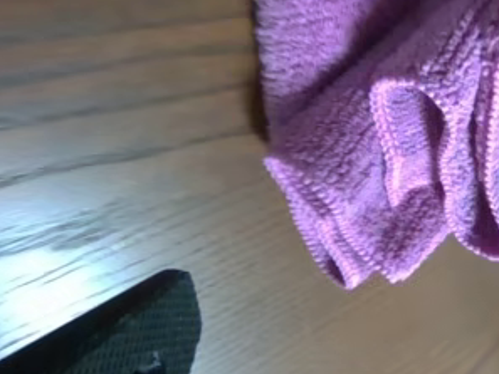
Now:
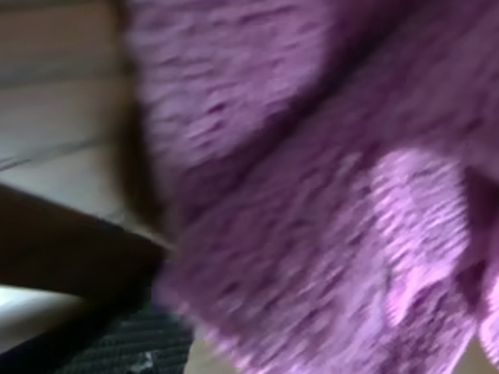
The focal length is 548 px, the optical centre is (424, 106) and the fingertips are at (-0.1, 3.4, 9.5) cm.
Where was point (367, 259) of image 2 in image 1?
[369, 144]
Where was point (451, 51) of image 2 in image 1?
[408, 37]
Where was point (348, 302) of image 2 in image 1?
[358, 162]
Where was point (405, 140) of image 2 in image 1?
[382, 77]
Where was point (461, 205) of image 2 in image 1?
[422, 124]
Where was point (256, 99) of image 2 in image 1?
[314, 62]
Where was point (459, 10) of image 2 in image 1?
[418, 18]
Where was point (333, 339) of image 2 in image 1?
[350, 179]
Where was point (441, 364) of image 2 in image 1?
[425, 238]
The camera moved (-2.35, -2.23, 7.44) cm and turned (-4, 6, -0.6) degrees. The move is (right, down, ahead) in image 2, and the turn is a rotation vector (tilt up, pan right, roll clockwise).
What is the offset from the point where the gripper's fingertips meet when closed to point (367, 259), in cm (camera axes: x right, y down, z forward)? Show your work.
Match in image 1: (369, 144)
Lens distortion: small
Corrected for the turn = (369, 144) rotated by (4, -6, 0.6) degrees = (310, 105)
Disparity in y = 105 - 259 = -154 px
Pixels from centre = 105 - 106 = -1 px
Depth = (focal length × move down - pixels from centre × move ahead) / disparity = (548 × (-2.23) - (-1) × 7.44) / (-154) = (-1222.04 - (-7.44)) / (-154) = -1214.6 / (-154) = 7.9 cm
Right of the camera = (x - centre x) × depth / focal length = (367 - 424) × 7.9 / 548 = -0.8 cm
Down from the camera = (y - centre y) × depth / focal length = (259 - 106) × 7.9 / 548 = 2.2 cm
From the fingertips = (right, down, depth) - fingertips = (-0.8, 2.2, 7.9) - (-0.1, 3.4, 9.5) = (-0.7, -1.2, -1.6) cm
Between the fingers? maybe
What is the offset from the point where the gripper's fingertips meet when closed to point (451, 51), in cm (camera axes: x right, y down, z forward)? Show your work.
Match in image 1: (408, 37)
Lens distortion: small
Corrected for the turn = (408, 37) rotated by (4, -6, 0.6) degrees = (351, -4)
Disparity in x = 351 - 451 = -100 px
Pixels from centre = 351 - 424 = -73 px
Depth = (focal length × move right - pixels from centre × move ahead) / disparity = (548 × (-2.35) - (-73) × 7.44) / (-100) = (-1287.8 - (-543.12)) / (-100) = -744.68 / (-100) = 7.4 cm
Right of the camera = (x - centre x) × depth / focal length = (451 - 424) × 7.4 / 548 = 0.4 cm
Down from the camera = (y - centre y) × depth / focal length = (51 - 106) × 7.4 / 548 = -0.7 cm
From the fingertips = (right, down, depth) - fingertips = (0.4, -0.7, 7.4) - (-0.1, 3.4, 9.5) = (0.5, -4.1, -2.1) cm
Between the fingers? no
